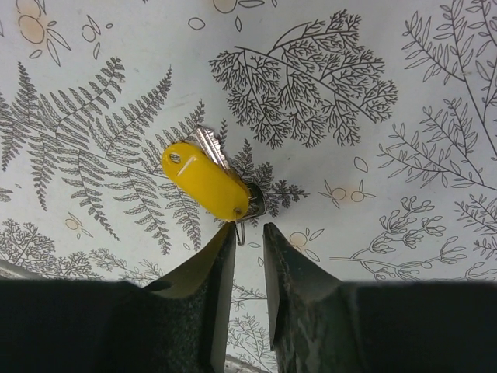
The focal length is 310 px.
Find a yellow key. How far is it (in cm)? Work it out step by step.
Position in the image: (223, 194)
Edge pixels: (167, 148), (246, 213)
Apparent span = √((246 − 167)² + (213 − 148)²) = 102 px
Actual span ≈ 4.8 cm
Distance = focal length × actual span / apparent span = 310 × 4.8 / 102 = 14.6 cm
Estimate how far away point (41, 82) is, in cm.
13.4
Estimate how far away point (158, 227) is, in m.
0.168
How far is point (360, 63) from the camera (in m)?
0.117
